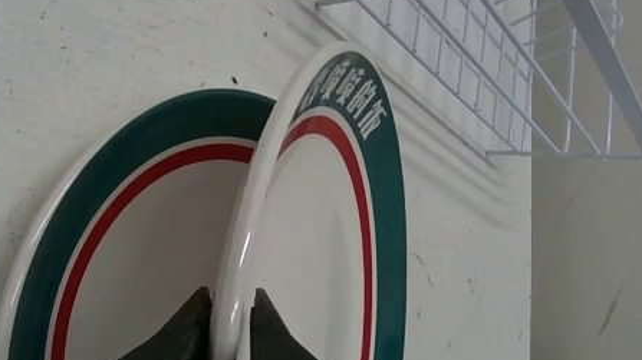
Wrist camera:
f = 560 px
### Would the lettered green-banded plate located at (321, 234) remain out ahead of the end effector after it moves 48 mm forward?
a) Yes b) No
a

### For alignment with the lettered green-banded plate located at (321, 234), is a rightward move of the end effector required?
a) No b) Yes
b

